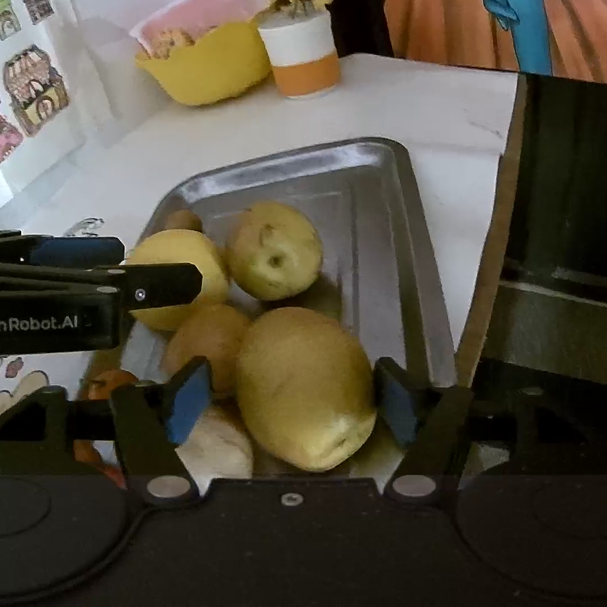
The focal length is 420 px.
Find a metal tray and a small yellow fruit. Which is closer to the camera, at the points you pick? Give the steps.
Metal tray: pixel (357, 188), depth ~ 29.0 cm
Small yellow fruit: pixel (304, 388), depth ~ 11.8 cm
Compare the depths: 11.8 < 29.0
Closer to the camera: small yellow fruit
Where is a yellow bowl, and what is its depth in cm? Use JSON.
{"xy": [230, 60], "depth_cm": 45.1}
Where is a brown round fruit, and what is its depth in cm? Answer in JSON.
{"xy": [214, 333], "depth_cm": 16.5}
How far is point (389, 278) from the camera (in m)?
0.22
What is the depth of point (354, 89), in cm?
44.1
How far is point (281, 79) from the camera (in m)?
0.45
